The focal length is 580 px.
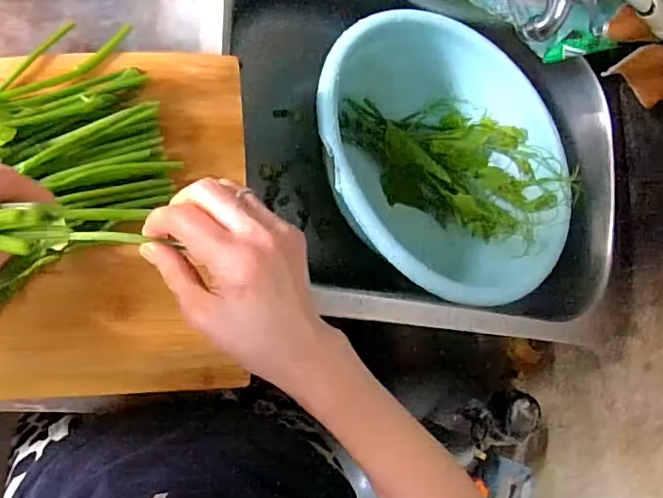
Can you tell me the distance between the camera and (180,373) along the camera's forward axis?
0.452 m

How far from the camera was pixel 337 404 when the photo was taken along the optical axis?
0.341m

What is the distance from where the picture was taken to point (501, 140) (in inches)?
29.07

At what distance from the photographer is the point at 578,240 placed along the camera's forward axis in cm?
72.6

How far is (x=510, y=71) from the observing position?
2.275 feet

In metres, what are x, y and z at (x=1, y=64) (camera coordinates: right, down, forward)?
(-0.253, -0.164, 0.402)

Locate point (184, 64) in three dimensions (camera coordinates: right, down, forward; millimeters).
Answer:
(-113, -157, 461)

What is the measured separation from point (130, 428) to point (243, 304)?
192 mm

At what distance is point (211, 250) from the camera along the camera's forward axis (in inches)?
12.05

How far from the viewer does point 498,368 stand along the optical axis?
831 mm

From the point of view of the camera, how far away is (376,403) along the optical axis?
352mm

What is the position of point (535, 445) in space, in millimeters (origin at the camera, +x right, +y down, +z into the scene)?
(369, 307, 915)

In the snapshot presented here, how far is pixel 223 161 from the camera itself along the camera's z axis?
0.462 meters
